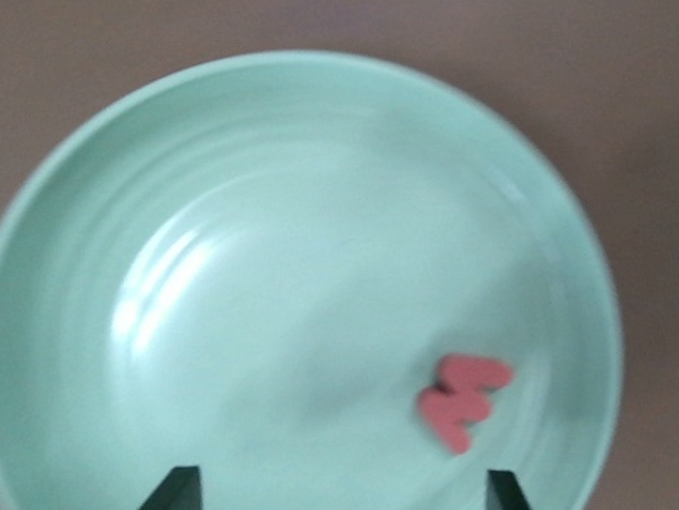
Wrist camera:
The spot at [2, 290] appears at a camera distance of 7 in.
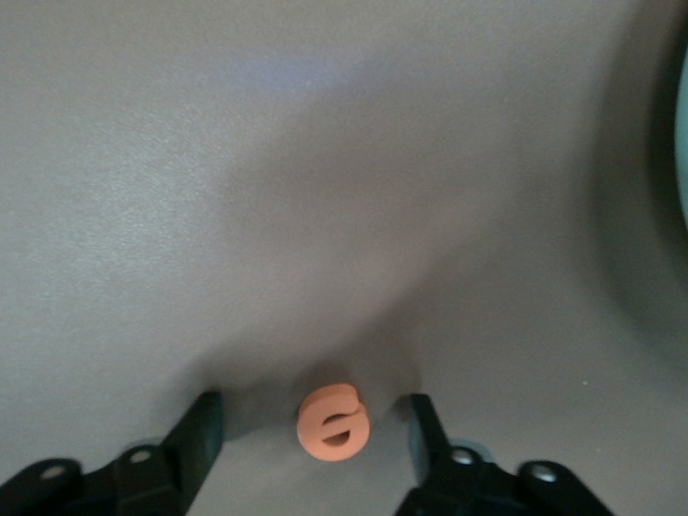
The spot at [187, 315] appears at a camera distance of 6 in.
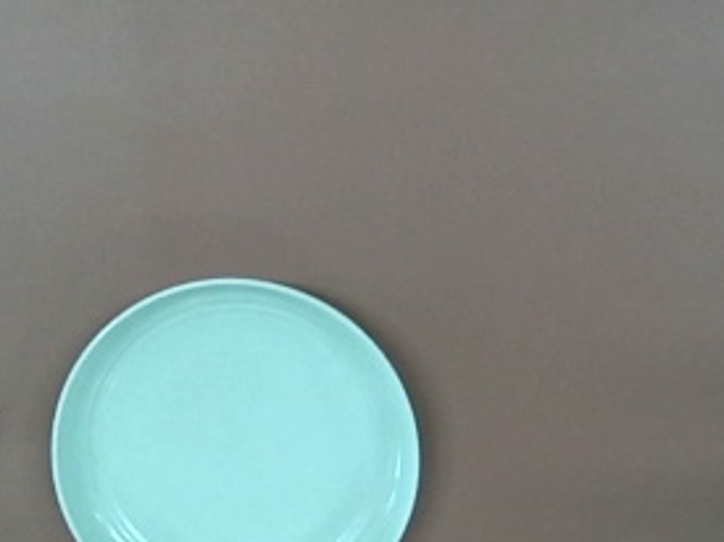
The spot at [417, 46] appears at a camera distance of 21 in.
